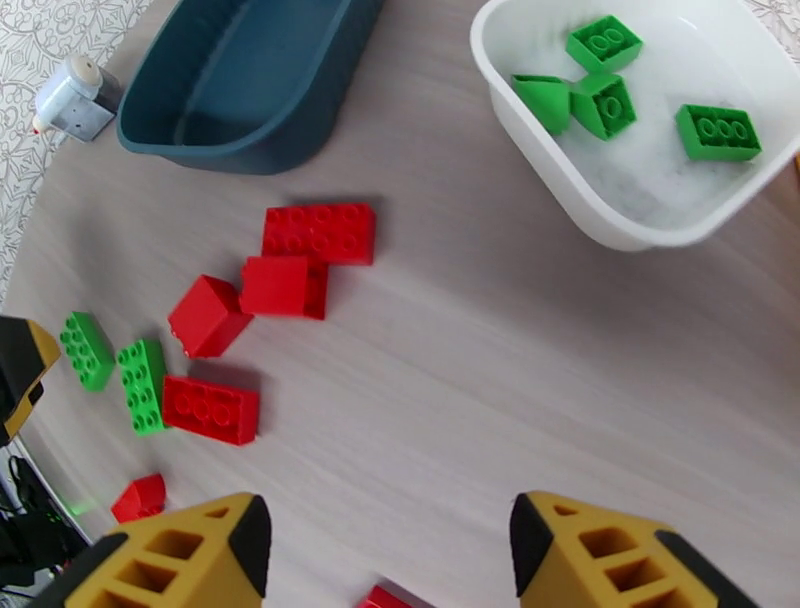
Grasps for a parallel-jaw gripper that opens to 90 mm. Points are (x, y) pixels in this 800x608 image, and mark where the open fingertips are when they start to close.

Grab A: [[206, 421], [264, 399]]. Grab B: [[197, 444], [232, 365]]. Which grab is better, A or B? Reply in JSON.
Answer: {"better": "B", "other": "finger_hits_object"}

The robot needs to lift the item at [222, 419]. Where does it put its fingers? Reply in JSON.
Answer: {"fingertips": [[177, 362], [264, 449]]}

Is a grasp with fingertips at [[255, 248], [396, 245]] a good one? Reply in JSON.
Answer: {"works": true}

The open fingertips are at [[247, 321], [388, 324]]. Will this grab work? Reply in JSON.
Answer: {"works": false, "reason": "blocked"}

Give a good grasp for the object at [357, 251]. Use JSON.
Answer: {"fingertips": [[296, 333], [333, 200]]}

